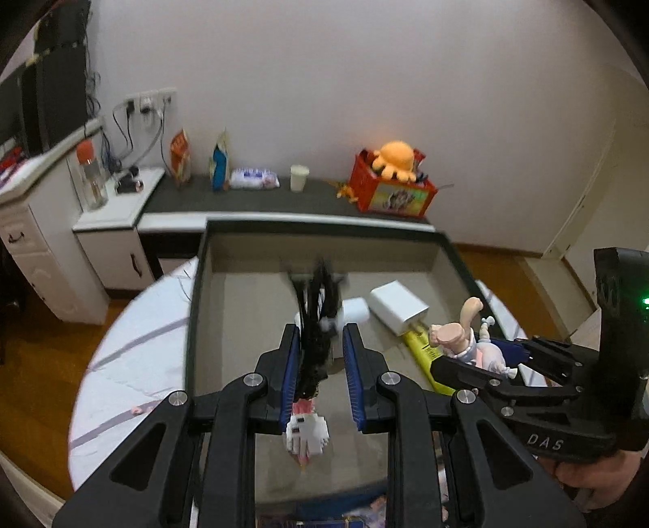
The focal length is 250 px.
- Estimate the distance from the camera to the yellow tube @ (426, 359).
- About 21.1 cm
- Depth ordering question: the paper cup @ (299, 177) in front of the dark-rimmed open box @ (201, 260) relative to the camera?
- No
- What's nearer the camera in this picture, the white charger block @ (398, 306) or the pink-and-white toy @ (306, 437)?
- The pink-and-white toy
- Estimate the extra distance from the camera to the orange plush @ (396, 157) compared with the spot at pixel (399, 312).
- About 64.8 cm
